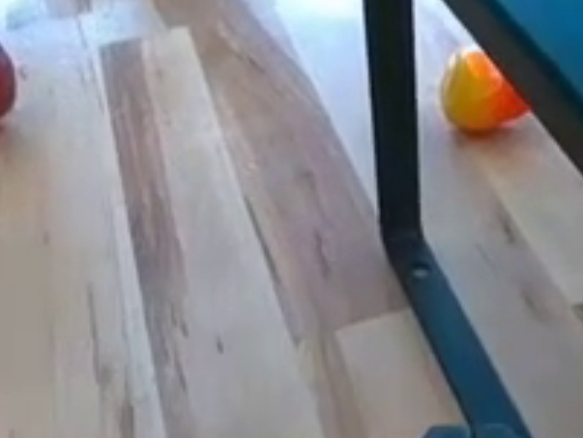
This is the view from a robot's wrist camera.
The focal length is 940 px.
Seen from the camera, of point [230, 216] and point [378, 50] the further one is point [230, 216].
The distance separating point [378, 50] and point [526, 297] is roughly 92 mm.
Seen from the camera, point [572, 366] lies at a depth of 274 mm.
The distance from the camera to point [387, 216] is 324 mm.
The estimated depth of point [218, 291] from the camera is 328 mm.
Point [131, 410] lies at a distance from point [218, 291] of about 55 mm.
